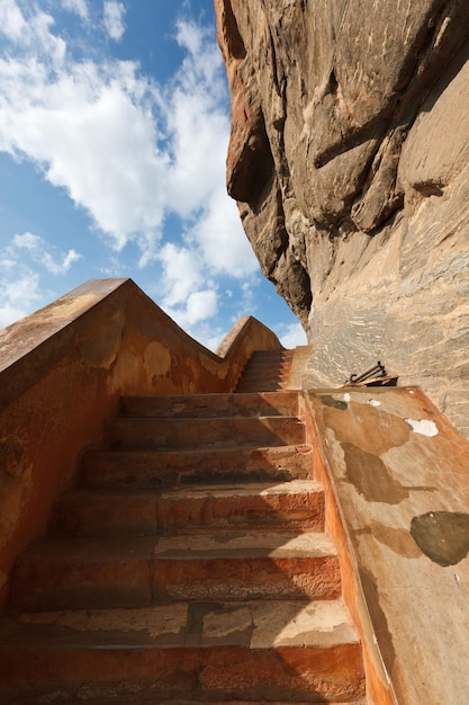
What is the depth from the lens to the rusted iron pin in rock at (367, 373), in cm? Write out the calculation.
Edges: (347, 382), (383, 364)
Actual size across the view ≈ 39.2 cm
Apparent size = √((383 - 347)² + (382 - 364)²) = 40 px
Focal length ≈ 330 px
Distance = focal length × actual size / apparent size = 330 × 39.2 / 40 = 323.4 cm
